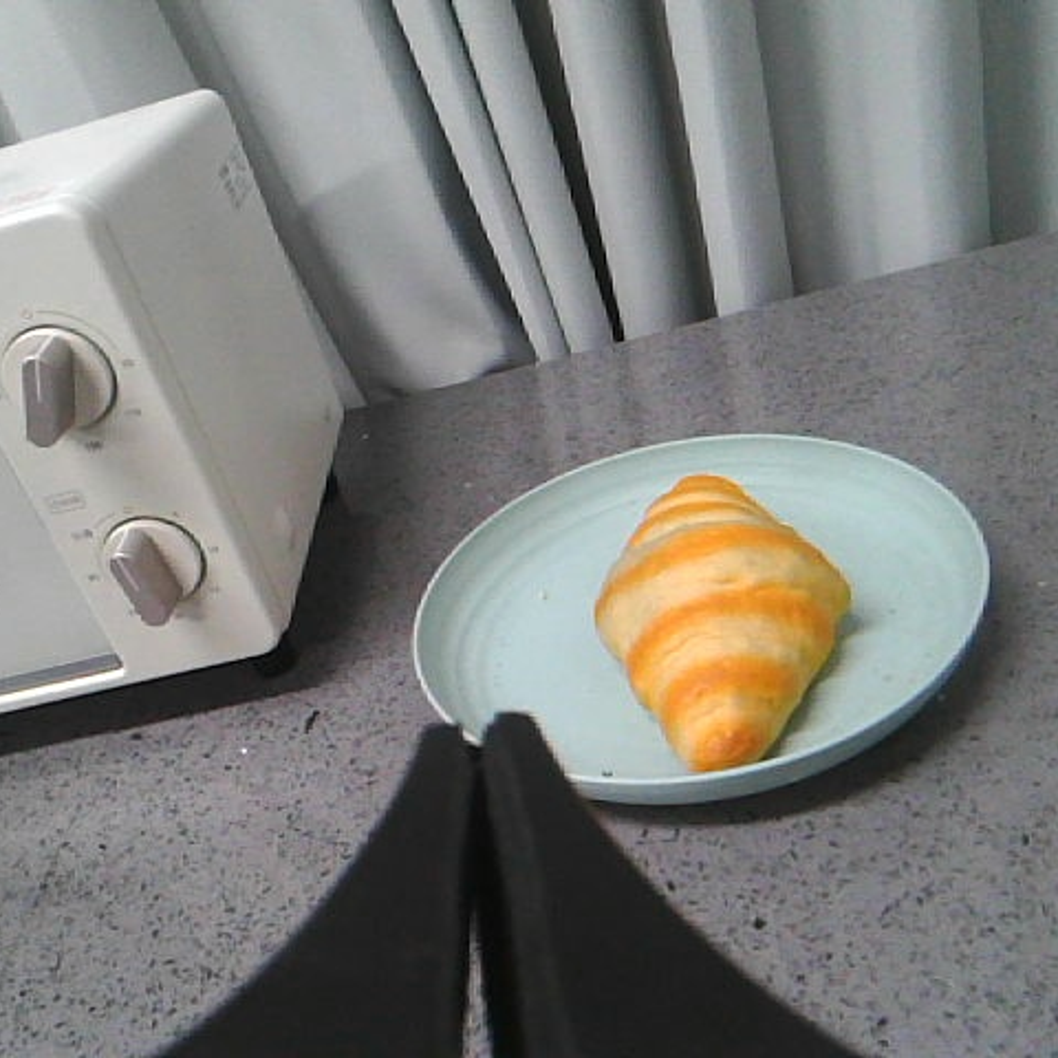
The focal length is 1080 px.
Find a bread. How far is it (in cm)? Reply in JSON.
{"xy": [719, 620], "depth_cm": 33.5}
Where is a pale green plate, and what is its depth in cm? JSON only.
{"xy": [510, 640], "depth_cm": 42.1}
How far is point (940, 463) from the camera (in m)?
0.447
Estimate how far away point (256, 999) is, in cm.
6.7
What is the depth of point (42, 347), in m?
0.345
